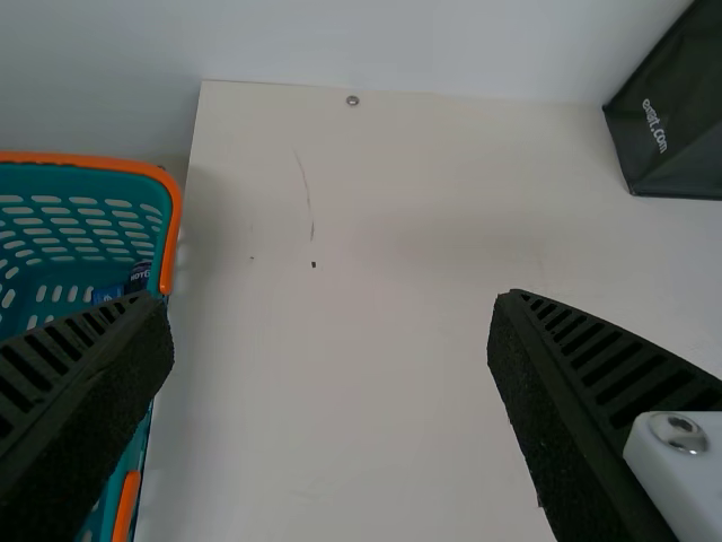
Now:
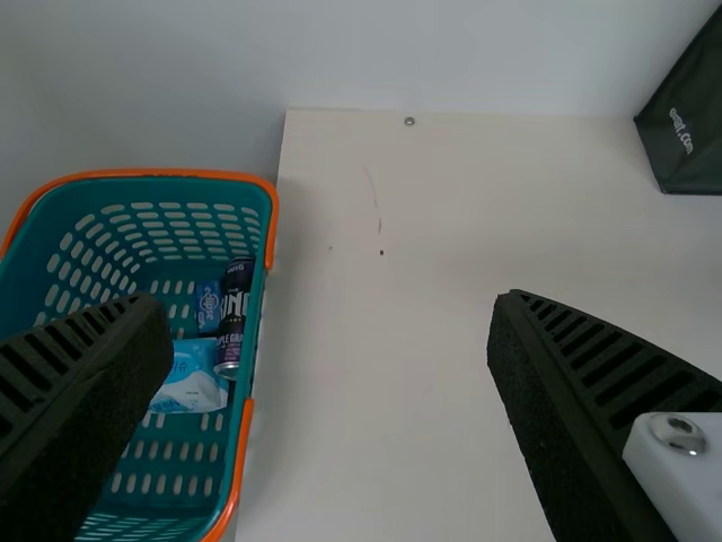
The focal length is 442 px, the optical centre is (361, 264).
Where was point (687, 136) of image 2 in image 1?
[661, 132]
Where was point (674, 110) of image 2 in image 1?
[647, 101]
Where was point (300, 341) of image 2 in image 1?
[210, 377]
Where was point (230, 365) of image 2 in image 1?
hidden
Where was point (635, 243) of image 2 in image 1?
[601, 252]
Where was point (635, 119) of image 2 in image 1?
[604, 108]
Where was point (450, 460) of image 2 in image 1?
[390, 521]
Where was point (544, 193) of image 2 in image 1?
[503, 192]
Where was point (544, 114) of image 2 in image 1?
[505, 98]
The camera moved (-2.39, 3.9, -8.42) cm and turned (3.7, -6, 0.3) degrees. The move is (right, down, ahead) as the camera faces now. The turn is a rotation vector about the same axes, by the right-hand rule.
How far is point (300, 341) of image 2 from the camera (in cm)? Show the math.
Match in image 1: (210, 377)
Lens distortion: small
With the camera's turn undone = (210, 377) rotated by (-3.7, 6, -0.3) degrees = (258, 405)
Disparity in y = 405 - 341 = 64 px
Pixels from centre = 405 - 264 = 141 px
Depth = (focal length * move down - pixels from centre * move ahead) / disparity = (442 * 3.9 - 141 * (-8.42)) / 64 = (1723.8 - (-1187.22)) / 64 = 2911.02 / 64 = 45.5 cm
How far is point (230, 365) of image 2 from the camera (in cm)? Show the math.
Match in image 1: hidden, so can't triangulate
Depth ~ 51.9 cm
